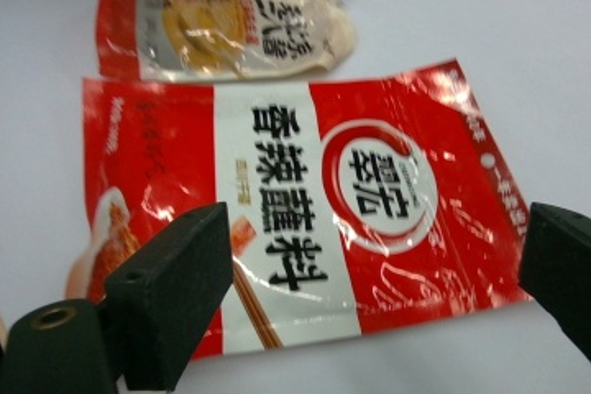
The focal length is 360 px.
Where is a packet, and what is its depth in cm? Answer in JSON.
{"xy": [355, 168], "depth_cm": 19.9}
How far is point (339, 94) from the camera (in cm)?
22.8
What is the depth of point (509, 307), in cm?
17.6
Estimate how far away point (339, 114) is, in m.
0.219
